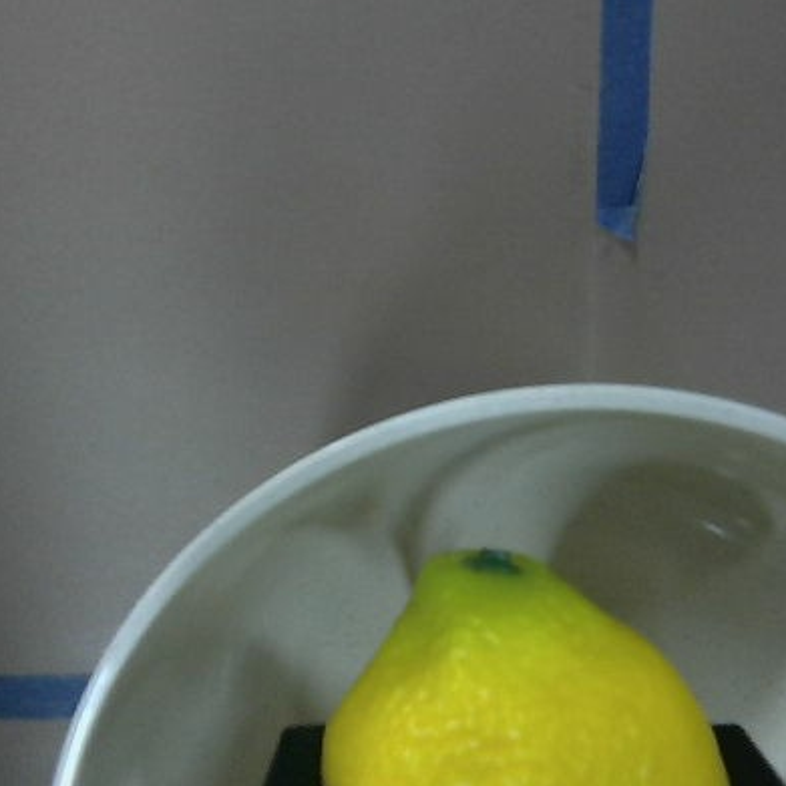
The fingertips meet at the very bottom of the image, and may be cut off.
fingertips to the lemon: 40mm
